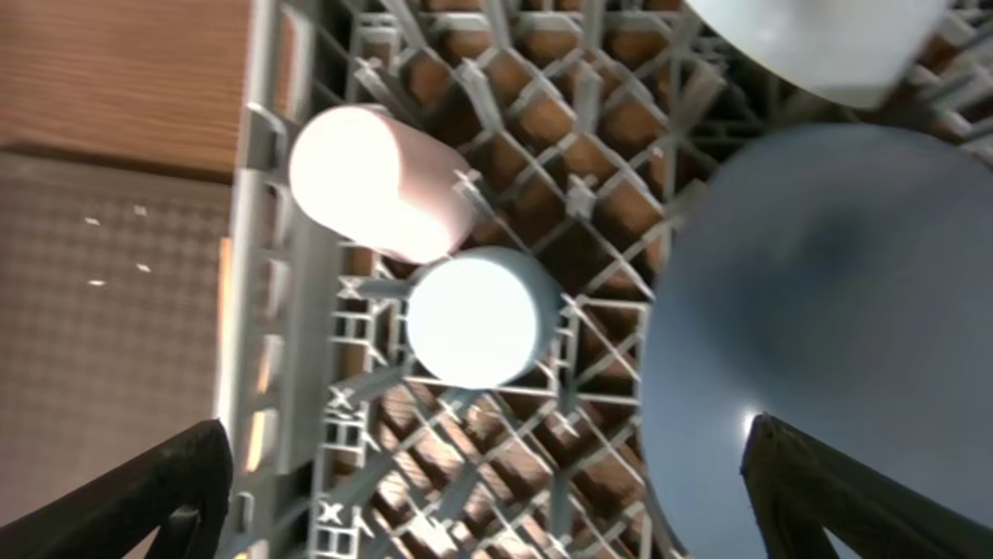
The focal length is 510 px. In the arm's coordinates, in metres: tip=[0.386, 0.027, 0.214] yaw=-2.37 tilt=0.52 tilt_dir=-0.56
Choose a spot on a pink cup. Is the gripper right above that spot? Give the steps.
Pink cup: pixel (374, 171)
Going straight down, the gripper lands at: (540, 363)
Gap right in the image ≈ -0.068 m
Gap up in the image ≈ 0.092 m
Image right, in the arm's axes = (cos(yaw), sin(yaw)) = (cos(-2.37), sin(-2.37)) = (-0.717, -0.697)
Image up, in the arm's axes = (-sin(yaw), cos(yaw)) = (0.697, -0.717)
Move = gap right · image right + gap up · image up = -0.068 · (-0.717, -0.697) + 0.092 · (0.697, -0.717) = (0.113, -0.019) m
New position = tip + move = (0.386, 0.027) + (0.113, -0.019) = (0.499, 0.008) m
Length of the move = √(0.113² + (-0.019)²) = 0.115 m
Lined up (within 0.02 m)? 0.115 ≥ 0.02, so no
